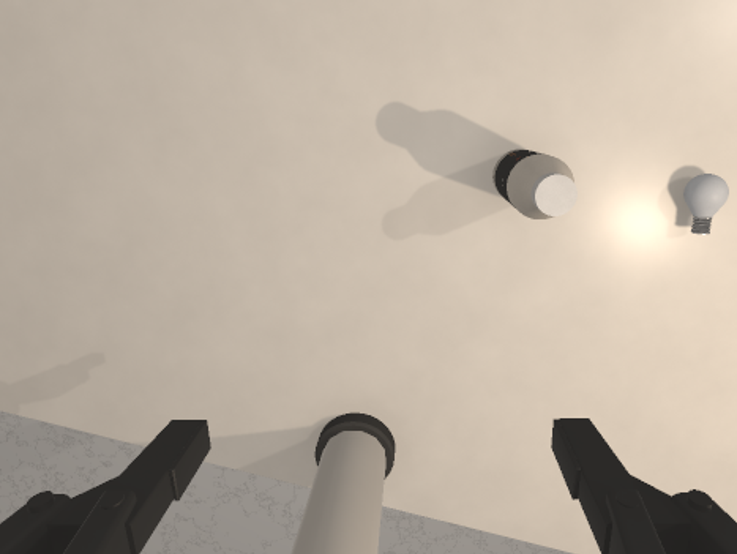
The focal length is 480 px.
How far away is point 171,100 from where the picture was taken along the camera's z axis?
477 millimetres

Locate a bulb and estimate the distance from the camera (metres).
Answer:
(704, 199), 0.415 metres

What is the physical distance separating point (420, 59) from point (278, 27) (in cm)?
13.5

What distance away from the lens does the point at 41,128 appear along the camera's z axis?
1.643 feet

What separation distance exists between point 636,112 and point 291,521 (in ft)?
5.972

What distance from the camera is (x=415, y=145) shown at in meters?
0.464

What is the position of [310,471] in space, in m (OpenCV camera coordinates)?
(-0.065, 0.227, 0.593)

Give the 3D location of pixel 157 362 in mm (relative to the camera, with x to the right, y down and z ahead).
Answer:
(-232, 93, 569)

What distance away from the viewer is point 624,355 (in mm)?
506

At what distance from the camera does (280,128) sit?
47.4cm

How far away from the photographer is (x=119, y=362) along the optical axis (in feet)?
1.883

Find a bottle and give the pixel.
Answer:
[535,183]

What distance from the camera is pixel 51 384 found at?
59.2cm

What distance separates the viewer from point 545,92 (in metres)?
0.434
